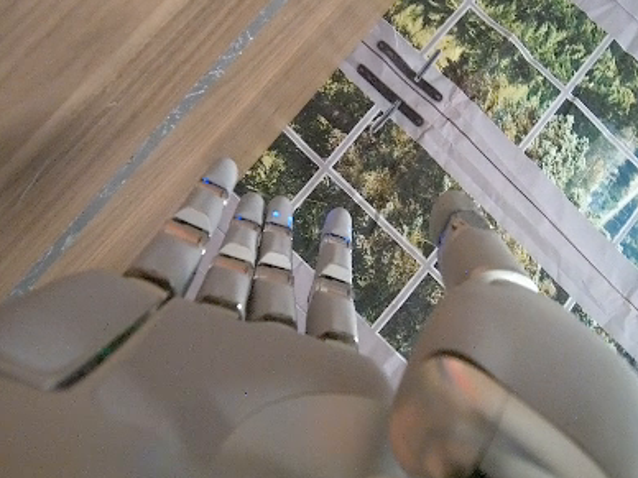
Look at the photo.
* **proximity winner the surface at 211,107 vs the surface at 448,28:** The surface at 211,107.
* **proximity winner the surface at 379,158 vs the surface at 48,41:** The surface at 48,41.
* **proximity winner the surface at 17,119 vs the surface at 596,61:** The surface at 17,119.
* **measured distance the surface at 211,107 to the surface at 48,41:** 6 inches.
